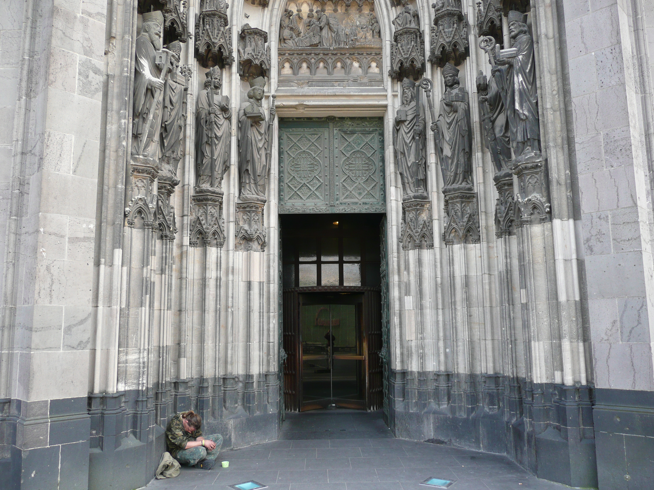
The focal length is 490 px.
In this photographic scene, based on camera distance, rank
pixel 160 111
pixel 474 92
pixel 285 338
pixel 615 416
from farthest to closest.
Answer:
pixel 285 338 → pixel 474 92 → pixel 160 111 → pixel 615 416

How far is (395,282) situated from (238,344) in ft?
10.2

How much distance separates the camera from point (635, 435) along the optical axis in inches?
222

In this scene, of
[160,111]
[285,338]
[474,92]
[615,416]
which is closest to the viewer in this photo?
[615,416]

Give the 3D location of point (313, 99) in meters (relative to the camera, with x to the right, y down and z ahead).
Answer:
(-0.28, -2.92, 9.93)

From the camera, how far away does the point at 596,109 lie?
20.6 ft

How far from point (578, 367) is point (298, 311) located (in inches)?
254

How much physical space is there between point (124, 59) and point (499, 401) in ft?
24.9

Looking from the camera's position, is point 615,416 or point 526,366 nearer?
point 615,416

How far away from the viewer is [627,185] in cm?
600

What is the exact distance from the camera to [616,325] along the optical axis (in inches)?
232

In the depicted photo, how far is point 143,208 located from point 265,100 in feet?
13.5

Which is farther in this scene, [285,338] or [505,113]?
[285,338]

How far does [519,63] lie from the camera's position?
276 inches

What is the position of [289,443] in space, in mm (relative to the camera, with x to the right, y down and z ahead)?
(-661, 3489, 8695)

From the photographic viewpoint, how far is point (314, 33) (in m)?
10.2

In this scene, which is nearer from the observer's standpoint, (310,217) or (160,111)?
(160,111)

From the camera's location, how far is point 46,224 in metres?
5.66

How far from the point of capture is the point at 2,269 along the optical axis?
5816 millimetres

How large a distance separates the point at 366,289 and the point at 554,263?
5.37m

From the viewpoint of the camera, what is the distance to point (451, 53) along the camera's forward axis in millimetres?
9094

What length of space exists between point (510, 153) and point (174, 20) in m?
5.64

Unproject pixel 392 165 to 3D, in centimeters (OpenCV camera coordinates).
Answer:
(128, -154, 962)
